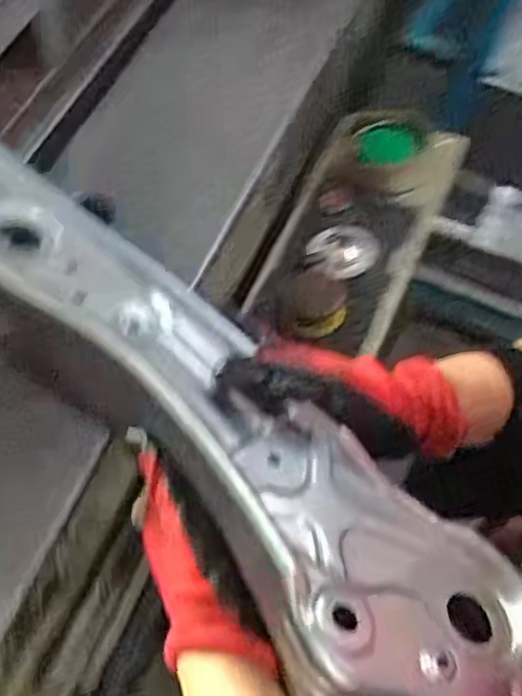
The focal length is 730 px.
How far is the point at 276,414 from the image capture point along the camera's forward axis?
1.240ft

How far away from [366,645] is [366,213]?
569mm

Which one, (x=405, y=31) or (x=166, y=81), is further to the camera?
(x=405, y=31)

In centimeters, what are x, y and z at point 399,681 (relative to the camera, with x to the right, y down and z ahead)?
(5.8, 14.2, 30.8)

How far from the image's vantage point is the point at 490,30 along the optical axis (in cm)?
114.2

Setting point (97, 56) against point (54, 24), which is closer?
point (54, 24)

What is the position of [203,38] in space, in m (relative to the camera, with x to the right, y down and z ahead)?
(-0.069, -0.360, 0.861)

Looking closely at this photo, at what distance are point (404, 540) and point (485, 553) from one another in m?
0.043

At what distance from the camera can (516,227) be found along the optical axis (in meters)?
1.773

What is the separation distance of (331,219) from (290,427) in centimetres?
46.8

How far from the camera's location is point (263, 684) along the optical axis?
0.342 metres

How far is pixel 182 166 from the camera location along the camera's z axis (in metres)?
0.964

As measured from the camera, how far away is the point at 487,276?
5.804ft

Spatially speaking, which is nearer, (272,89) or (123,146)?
(123,146)

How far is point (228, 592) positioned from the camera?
0.363 m

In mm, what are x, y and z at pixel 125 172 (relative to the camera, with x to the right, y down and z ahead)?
(-164, -211, 876)

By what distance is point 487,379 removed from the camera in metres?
0.410

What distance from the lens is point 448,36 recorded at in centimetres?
115.2

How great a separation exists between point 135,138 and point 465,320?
110.8 centimetres

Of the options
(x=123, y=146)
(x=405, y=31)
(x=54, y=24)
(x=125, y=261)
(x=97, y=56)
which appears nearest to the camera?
(x=125, y=261)

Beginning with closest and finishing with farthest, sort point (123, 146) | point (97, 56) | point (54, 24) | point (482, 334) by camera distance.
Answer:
point (54, 24)
point (97, 56)
point (123, 146)
point (482, 334)

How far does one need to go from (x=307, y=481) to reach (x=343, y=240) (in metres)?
0.459

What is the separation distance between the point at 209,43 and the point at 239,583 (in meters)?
0.701
